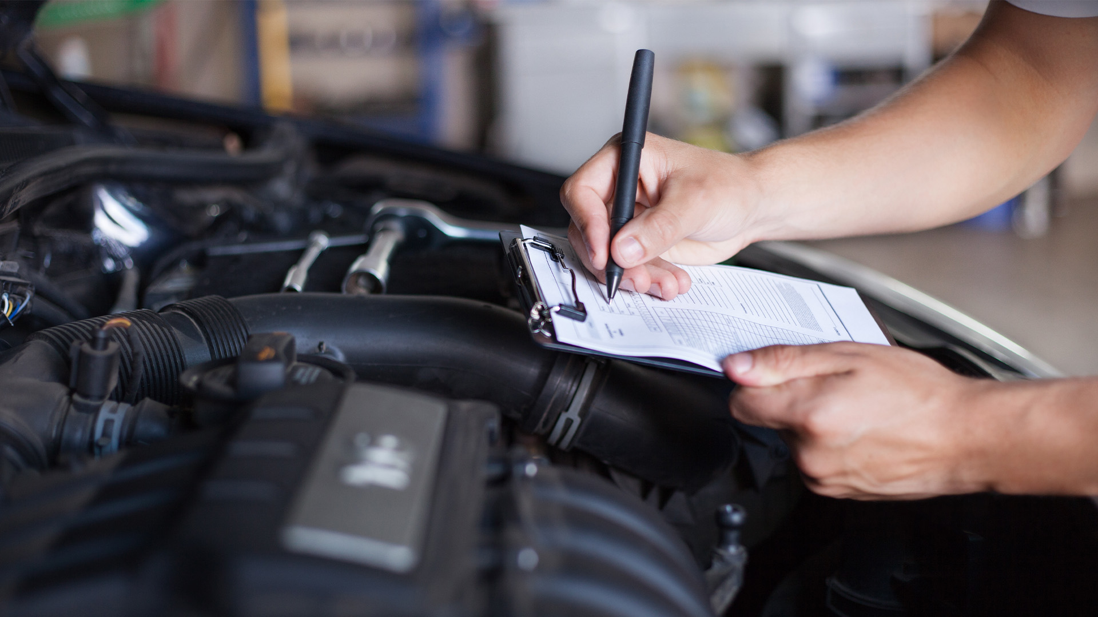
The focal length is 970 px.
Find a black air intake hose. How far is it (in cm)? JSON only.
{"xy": [460, 370], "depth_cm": 60.5}
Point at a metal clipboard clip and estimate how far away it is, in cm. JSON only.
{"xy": [538, 301], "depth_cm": 58.0}
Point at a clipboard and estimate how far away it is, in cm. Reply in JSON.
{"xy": [565, 311], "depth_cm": 57.1}
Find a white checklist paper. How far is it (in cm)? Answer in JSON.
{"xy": [700, 312], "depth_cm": 63.1}
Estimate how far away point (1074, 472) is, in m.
0.527
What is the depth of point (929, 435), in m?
0.541
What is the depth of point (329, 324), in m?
0.601
